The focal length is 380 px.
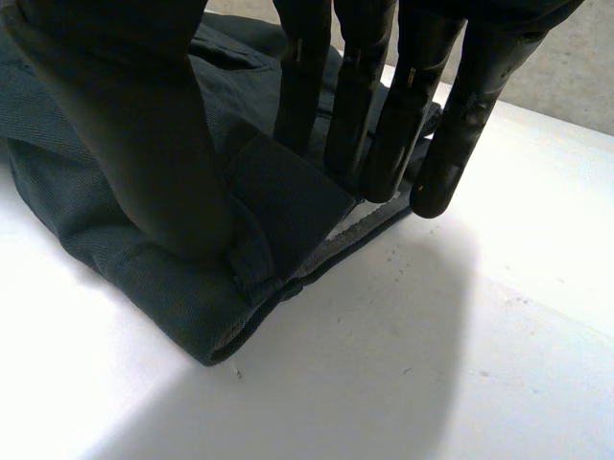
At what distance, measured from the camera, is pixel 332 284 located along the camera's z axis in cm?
13.9

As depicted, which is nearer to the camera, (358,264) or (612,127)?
(358,264)

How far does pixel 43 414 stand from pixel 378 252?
12.3 cm

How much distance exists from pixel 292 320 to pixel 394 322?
0.036 metres

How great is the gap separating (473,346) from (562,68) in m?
0.592

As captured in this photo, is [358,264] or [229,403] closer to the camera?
[229,403]

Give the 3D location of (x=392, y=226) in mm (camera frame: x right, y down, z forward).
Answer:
(42, 0, 178)

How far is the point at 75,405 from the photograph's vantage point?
0.095 meters

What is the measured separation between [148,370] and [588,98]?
0.674m

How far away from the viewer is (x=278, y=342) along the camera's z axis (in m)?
0.117

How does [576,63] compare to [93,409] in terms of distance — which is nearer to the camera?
[93,409]

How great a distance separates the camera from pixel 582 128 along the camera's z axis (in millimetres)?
546

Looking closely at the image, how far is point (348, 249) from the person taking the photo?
0.514 ft

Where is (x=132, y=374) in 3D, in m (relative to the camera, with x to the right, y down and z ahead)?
(-0.047, 0.041, 0.103)

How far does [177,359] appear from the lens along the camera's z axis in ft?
0.355

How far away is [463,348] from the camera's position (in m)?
0.127

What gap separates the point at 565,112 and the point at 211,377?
65.8 cm

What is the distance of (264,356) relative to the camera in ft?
0.370

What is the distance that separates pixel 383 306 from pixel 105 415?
0.298 ft

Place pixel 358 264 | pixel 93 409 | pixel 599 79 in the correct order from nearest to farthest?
pixel 93 409, pixel 358 264, pixel 599 79

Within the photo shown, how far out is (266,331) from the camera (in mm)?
120

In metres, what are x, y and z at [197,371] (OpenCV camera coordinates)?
(-0.030, 0.041, 0.107)

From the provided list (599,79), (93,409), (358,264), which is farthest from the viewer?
(599,79)
